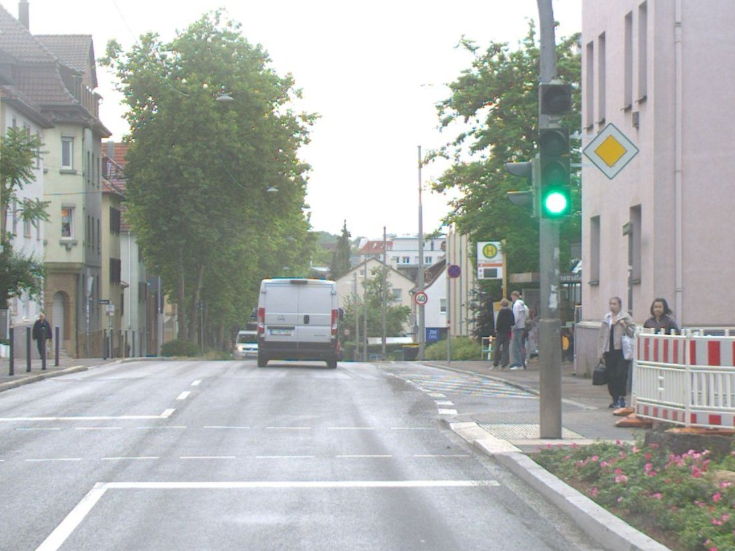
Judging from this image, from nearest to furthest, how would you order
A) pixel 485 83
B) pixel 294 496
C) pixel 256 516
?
pixel 256 516, pixel 294 496, pixel 485 83

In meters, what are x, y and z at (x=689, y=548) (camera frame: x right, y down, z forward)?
(1.76, 1.49, 12.50)

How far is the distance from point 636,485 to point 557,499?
595 mm

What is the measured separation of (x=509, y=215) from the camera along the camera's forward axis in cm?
6705

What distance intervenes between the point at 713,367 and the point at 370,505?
8447 mm

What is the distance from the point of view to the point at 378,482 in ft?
57.0

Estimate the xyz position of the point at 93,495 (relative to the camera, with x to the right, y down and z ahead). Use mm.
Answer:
(-1941, 1549, 16175)

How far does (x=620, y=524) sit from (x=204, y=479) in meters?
5.07

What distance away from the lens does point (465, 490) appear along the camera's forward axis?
1661 cm

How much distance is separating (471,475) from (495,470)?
1.41 feet

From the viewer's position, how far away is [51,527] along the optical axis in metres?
14.0

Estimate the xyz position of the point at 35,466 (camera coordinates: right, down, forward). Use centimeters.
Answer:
(-282, 161, 1939)

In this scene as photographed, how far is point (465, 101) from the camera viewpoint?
229 feet

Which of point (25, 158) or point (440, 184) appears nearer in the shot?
point (440, 184)

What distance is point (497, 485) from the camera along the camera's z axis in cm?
1708

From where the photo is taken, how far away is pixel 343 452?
2075 centimetres

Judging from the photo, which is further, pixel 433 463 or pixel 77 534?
pixel 433 463

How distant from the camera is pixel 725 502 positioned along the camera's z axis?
1456 centimetres

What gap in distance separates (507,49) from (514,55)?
1.03 meters

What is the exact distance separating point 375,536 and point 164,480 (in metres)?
4.23

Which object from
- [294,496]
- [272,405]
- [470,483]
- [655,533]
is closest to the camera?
[655,533]

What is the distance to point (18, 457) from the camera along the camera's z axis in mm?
20243

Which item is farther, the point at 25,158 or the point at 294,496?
the point at 25,158
